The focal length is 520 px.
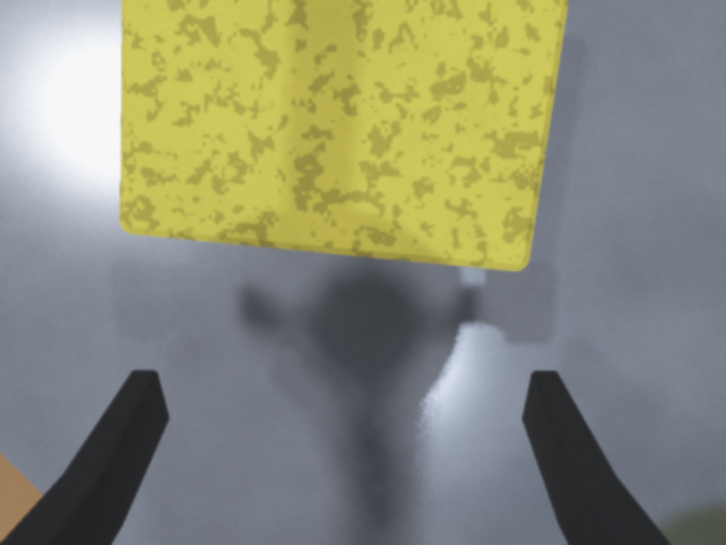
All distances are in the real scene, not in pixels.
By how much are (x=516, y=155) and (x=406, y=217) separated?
0.030 m

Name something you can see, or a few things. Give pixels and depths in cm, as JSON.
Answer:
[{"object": "sponge", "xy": [339, 124], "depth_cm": 12.3}]

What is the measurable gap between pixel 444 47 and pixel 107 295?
0.415ft

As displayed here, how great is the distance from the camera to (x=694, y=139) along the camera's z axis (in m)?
0.155

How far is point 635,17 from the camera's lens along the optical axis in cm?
15.0

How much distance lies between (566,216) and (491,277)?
1.15 inches

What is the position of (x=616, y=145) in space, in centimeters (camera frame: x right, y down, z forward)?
(7.6, -3.8, 15.6)

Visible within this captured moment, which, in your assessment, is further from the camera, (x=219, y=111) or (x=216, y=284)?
(x=216, y=284)

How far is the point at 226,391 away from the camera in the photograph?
0.173 metres

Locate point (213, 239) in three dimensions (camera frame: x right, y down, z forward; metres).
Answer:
(-0.037, -0.008, 0.129)

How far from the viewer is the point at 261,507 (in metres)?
0.180

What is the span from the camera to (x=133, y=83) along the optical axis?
0.122m

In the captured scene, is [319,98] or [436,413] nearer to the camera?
[319,98]

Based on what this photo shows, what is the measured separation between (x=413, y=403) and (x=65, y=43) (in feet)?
0.503

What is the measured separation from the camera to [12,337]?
171mm

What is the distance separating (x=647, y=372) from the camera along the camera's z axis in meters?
0.168

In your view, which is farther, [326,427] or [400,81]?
[326,427]

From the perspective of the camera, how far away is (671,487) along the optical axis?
0.175 meters
